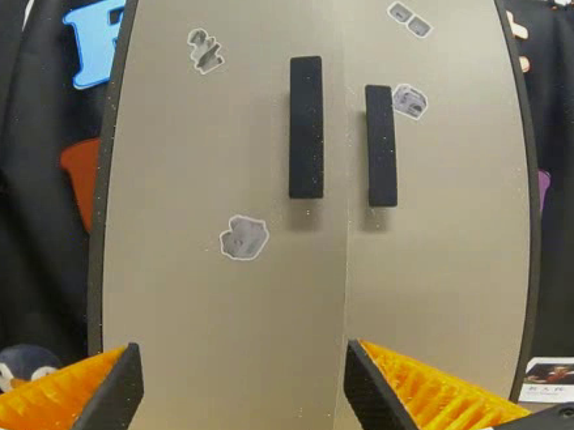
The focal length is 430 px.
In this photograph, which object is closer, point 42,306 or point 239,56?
point 239,56

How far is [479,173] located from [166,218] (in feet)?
1.15

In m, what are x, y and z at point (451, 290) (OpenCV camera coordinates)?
(0.191, 0.104, 0.461)

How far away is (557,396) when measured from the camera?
491mm

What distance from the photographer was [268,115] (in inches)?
15.17

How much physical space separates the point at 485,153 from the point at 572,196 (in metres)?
0.81

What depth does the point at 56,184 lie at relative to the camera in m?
0.98

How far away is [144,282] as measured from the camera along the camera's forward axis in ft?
1.28

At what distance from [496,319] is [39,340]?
1.05 m

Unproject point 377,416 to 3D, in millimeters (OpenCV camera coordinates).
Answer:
(29, 74, 119)

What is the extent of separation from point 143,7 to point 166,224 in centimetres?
29.8

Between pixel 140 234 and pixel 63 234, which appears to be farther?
pixel 63 234

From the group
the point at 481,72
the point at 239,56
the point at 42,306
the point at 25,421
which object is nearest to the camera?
the point at 25,421

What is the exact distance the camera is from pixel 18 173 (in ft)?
3.07

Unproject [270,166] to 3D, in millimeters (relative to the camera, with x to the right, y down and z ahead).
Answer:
(-15, -49, 381)

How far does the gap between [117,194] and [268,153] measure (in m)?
0.16

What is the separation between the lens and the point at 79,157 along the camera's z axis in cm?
98.9

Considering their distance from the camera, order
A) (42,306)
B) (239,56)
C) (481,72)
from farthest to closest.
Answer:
(42,306) > (481,72) > (239,56)

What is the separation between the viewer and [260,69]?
0.39 metres

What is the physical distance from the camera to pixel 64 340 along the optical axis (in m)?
0.98

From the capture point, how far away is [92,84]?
101.4cm

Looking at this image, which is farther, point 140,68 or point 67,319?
point 67,319

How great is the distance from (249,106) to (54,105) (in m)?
0.90
